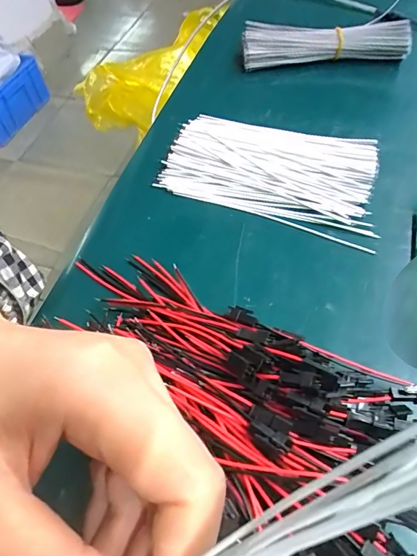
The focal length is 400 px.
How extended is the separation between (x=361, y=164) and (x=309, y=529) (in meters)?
0.258

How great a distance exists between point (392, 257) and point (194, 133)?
0.166 m

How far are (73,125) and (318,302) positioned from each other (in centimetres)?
154.8

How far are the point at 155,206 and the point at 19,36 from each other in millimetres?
1735

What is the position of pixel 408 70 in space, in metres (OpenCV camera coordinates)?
(0.172, -0.178, 0.348)

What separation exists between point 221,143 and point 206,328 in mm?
150

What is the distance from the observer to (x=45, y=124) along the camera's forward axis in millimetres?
1577

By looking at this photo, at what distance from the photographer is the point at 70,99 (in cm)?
161.9

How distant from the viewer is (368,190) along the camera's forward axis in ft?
0.894

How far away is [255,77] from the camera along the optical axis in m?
0.369

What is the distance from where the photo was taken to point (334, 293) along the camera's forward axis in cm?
24.1

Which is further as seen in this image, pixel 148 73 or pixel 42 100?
pixel 42 100

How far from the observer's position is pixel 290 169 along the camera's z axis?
0.937ft

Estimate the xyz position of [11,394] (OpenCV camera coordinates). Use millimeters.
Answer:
(-53, 31, 108)

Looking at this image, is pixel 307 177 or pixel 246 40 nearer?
pixel 307 177

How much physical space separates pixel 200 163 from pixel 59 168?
1.272 metres

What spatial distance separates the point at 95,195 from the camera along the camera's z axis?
4.549 feet

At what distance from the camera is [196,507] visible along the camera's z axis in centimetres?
10.3

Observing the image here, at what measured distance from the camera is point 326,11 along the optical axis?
441 mm

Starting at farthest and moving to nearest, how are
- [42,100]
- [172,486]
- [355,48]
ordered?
[42,100] > [355,48] > [172,486]

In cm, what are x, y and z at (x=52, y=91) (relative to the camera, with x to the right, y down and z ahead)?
(-62.5, -74.7, 162.3)

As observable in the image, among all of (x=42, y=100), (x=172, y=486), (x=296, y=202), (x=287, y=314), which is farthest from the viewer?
(x=42, y=100)

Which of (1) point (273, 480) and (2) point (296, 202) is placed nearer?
(1) point (273, 480)
